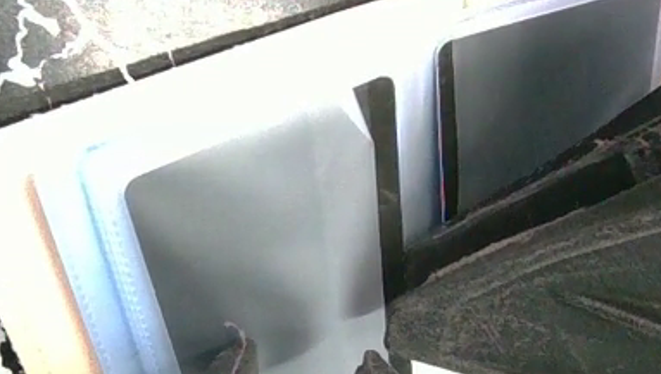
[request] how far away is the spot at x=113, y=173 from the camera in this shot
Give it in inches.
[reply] 4.8in.
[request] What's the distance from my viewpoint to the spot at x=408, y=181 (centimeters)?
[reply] 15.5cm.
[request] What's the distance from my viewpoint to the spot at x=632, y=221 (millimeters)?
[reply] 122mm.
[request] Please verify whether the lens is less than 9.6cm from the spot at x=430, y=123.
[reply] No.
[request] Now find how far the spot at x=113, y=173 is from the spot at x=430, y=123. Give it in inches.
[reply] 2.6in.
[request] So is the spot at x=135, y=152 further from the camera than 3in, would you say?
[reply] Yes.
